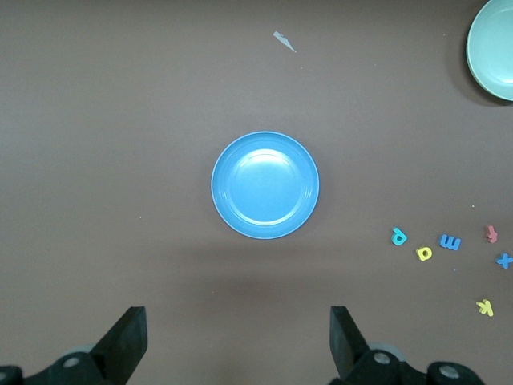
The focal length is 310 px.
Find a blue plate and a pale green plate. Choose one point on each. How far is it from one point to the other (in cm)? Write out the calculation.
Blue plate: pixel (264, 185), depth: about 58.5 cm
Pale green plate: pixel (492, 48), depth: about 55.9 cm
Gap in the image plane: about 48.1 cm
Depth gap = 58.5 - 55.9 = 2.6 cm
Total distance = sqrt(gap in the image plane^2 + depth gap^2) = sqrt(48.1^2 + 2.6^2) = 48.2 cm
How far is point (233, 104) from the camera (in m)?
0.58
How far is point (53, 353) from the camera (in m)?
0.62
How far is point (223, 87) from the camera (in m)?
0.58
